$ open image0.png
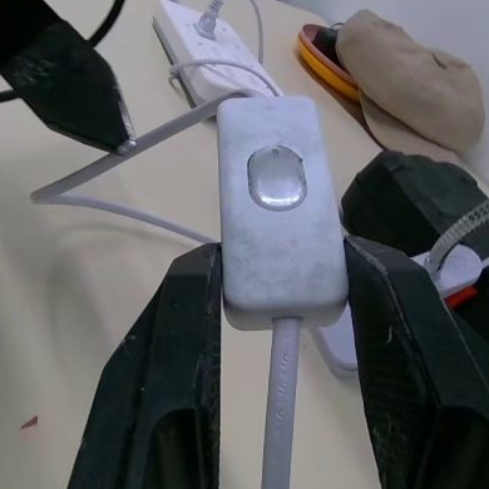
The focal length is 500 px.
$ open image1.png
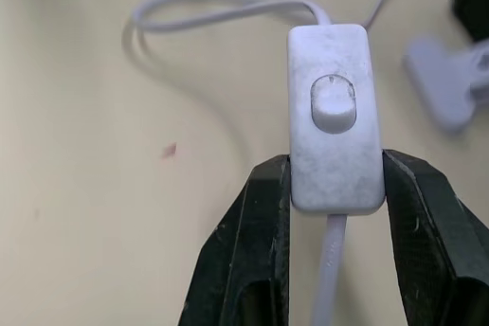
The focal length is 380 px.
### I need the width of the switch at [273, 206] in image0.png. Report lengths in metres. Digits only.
0.012

